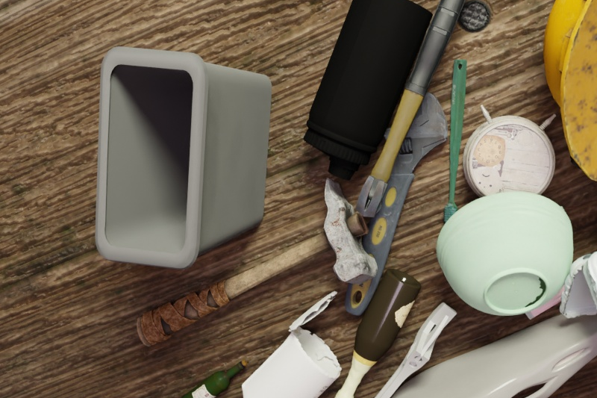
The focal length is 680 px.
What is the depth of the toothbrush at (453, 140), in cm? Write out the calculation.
Edges: (461, 59), (450, 216)
Physical size across the line of sight ~ 17.9 cm
Size in the image = sqrt((461 - 450)**2 + (216 - 59)**2) = 157 px
Distance from the camera = focal length * physical size / size in the image = 680 * 17.9 / 157 = 77.5 cm
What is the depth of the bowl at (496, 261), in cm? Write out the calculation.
Edges: (436, 254), (573, 254)
Physical size across the line of sight ~ 14.6 cm
Size in the image = 573 - 436 = 137 px
Distance from the camera = focal length * physical size / size in the image = 680 * 14.6 / 137 = 72.5 cm
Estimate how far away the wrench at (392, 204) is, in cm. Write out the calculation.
Edges: (439, 106), (346, 309)
Physical size across the line of sight ~ 25.9 cm
Size in the image = sqrt((439 - 346)**2 + (309 - 106)**2) = 223 px
Distance from the camera = focal length * physical size / size in the image = 680 * 25.9 / 223 = 79.0 cm
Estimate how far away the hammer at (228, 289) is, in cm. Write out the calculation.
Edges: (144, 345), (346, 198)
Physical size across the line of sight ~ 29.4 cm
Size in the image = sqrt((346 - 144)**2 + (345 - 198)**2) = 250 px
Distance from the camera = focal length * physical size / size in the image = 680 * 29.4 / 250 = 80.0 cm
